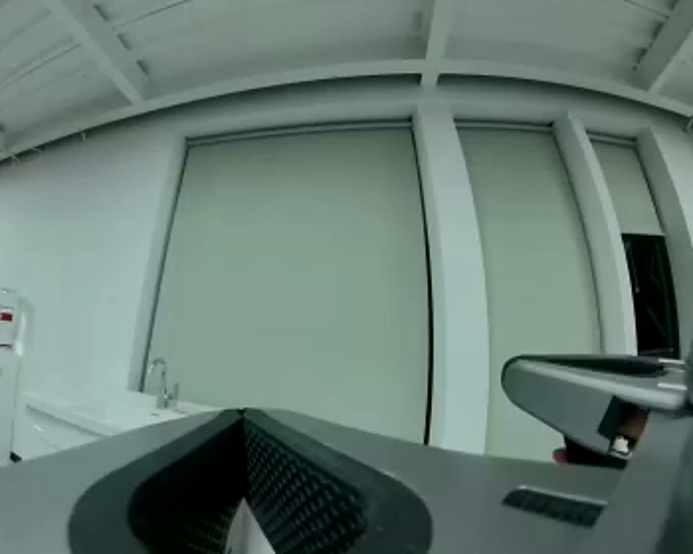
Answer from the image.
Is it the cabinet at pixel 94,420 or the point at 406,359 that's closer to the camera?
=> The closer one is the cabinet at pixel 94,420.
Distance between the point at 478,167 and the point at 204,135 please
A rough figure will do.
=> About 1.8 m, straight-line.
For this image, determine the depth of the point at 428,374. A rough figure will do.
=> The depth is 1.5 m.
